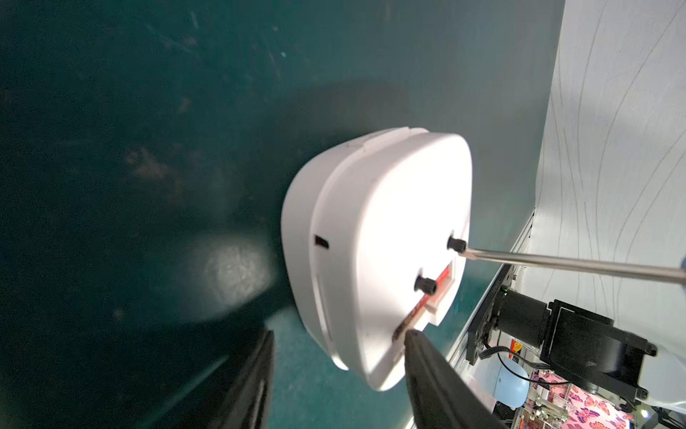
[request] Work out how far left or right the smooth white rounded-square plastic alarm near (389, 222) is from the claw.
[reply] 1.4 cm to the right
[request] Work out how far left or right the black knob near (457, 245) is from the claw.
[reply] 5.2 cm to the right
[request] Estimate how much forward motion is left before the fingertips draw level with the black knob near (457, 245).
[reply] 2.7 cm
